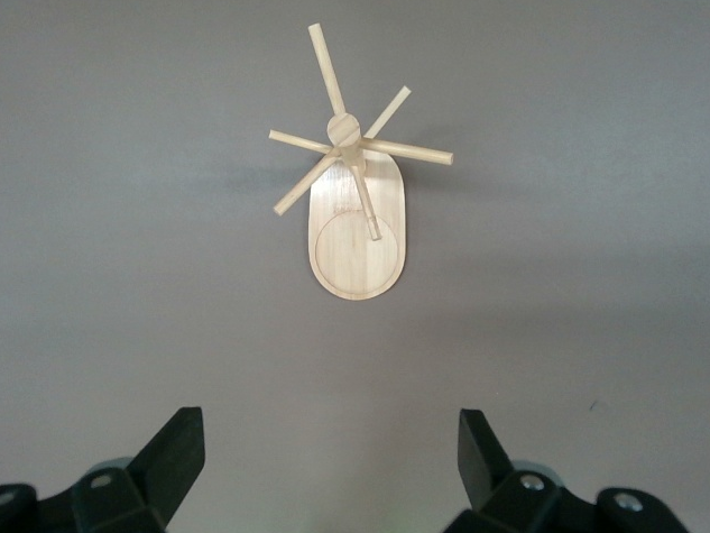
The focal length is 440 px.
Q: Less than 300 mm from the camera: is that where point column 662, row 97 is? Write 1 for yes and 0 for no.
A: 0
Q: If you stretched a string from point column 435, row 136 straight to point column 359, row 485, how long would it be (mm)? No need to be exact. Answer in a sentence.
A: The distance is about 540 mm.
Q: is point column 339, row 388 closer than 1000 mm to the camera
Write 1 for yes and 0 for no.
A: 1
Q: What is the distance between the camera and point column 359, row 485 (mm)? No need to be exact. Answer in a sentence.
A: Its depth is about 677 mm.
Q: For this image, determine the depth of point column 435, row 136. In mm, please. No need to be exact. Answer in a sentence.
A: Point column 435, row 136 sits about 605 mm away.
